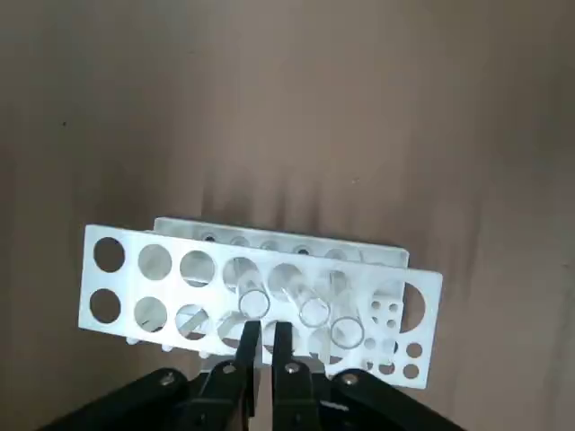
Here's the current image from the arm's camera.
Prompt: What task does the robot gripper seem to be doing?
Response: It seems to be handling clear test tubes at a rack.

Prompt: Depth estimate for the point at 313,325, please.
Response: approximately 20.3 cm

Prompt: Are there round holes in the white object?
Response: Yes, there are.

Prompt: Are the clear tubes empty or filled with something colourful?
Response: The clear tubes look empty.

